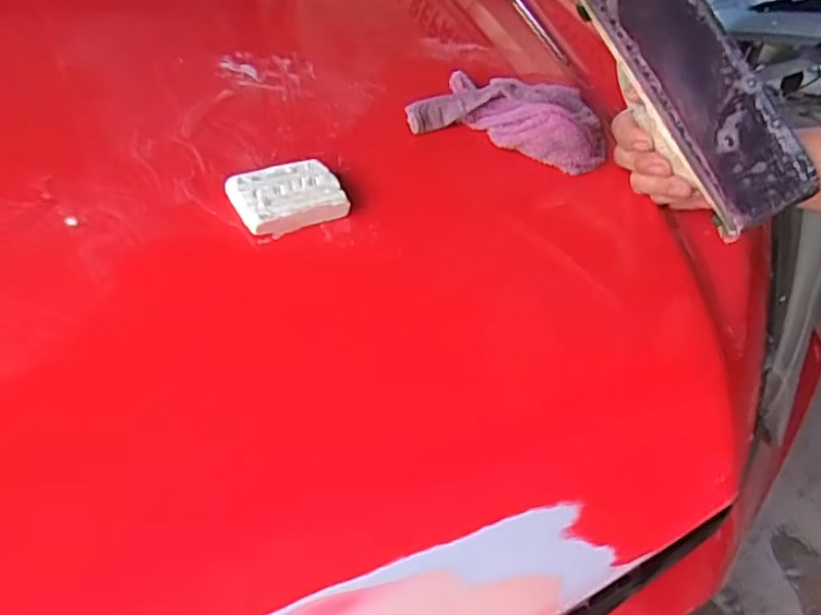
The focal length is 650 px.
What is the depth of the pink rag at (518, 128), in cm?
57.8
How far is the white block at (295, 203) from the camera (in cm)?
44.3
